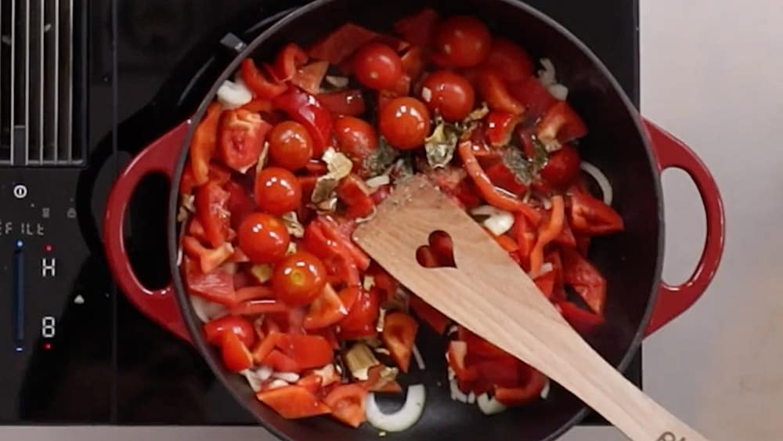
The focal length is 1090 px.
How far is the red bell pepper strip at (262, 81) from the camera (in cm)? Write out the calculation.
Endpoints: (242, 63), (282, 93)
Actual span ~ 4.2 cm
Span in pixels = sqrt((282 - 242)**2 + (93 - 63)**2) = 50 px
Distance = focal length * actual span / span in pixels = 1090 * 4.2 / 50 = 91.6 cm
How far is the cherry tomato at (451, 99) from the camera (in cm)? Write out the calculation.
Endpoints: (420, 95), (475, 95)
Actual span ~ 4.7 cm
Span in pixels = 475 - 420 = 55 px
Distance = focal length * actual span / span in pixels = 1090 * 4.7 / 55 = 93.1 cm
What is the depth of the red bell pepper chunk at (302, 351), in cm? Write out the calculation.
Endpoints: (278, 349), (333, 351)
Actual span ~ 4.7 cm
Span in pixels = sqrt((333 - 278)**2 + (351 - 349)**2) = 55 px
Distance = focal length * actual span / span in pixels = 1090 * 4.7 / 55 = 93.1 cm
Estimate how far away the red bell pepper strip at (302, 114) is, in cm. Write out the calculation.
Endpoints: (286, 89), (330, 145)
Actual span ~ 6.1 cm
Span in pixels = sqrt((330 - 286)**2 + (145 - 89)**2) = 71 px
Distance = focal length * actual span / span in pixels = 1090 * 6.1 / 71 = 93.6 cm
